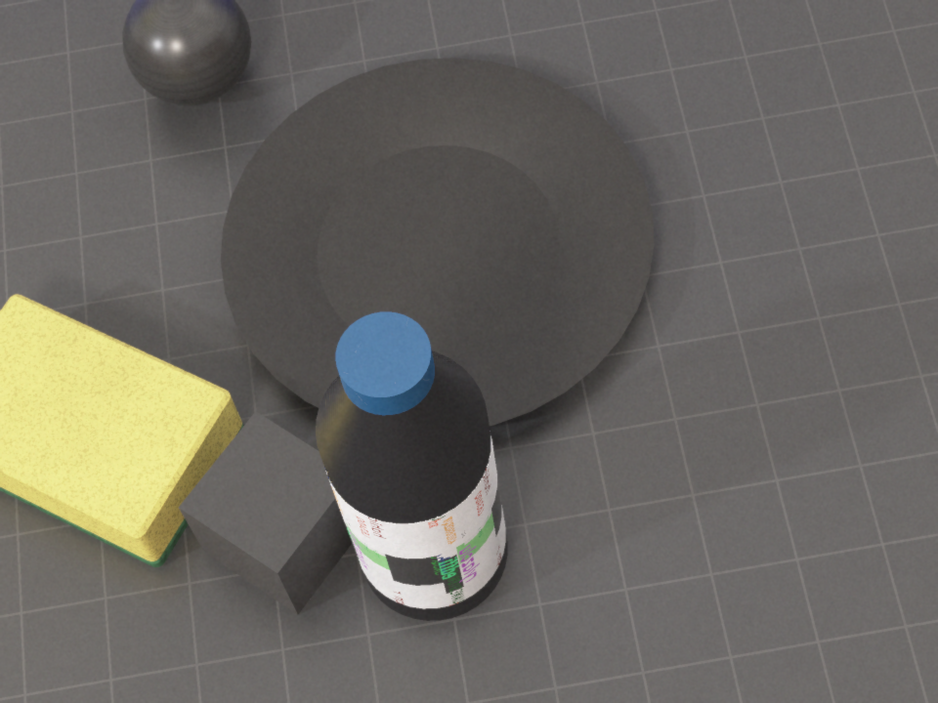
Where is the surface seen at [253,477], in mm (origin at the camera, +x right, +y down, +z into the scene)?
(-82, 48, 687)

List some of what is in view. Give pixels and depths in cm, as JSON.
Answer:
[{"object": "plate", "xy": [442, 228], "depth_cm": 78.1}, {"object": "ball", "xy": [187, 48], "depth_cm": 77.9}]

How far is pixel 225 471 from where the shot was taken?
689 millimetres

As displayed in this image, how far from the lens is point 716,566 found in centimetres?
70.7

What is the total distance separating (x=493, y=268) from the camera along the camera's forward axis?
30.34 inches

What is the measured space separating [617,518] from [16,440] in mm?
239

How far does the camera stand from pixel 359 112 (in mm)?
803

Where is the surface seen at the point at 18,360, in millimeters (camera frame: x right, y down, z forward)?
(-182, 4, 731)

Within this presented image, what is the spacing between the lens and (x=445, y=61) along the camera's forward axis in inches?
31.84

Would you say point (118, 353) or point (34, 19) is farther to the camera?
point (34, 19)

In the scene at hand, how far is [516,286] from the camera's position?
30.15 inches

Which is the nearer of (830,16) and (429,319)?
(429,319)

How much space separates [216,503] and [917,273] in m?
0.31

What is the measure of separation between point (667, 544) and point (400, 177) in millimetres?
204

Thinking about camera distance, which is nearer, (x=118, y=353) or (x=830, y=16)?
(x=118, y=353)

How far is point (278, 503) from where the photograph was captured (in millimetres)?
681

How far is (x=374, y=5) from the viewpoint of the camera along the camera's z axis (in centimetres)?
84.3

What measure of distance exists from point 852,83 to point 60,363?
0.36 metres
